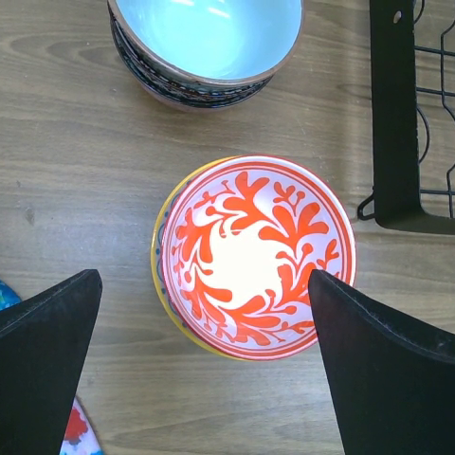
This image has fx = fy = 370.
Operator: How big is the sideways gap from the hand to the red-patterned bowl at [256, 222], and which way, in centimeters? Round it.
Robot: right 3
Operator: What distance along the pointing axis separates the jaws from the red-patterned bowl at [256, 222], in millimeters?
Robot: 85
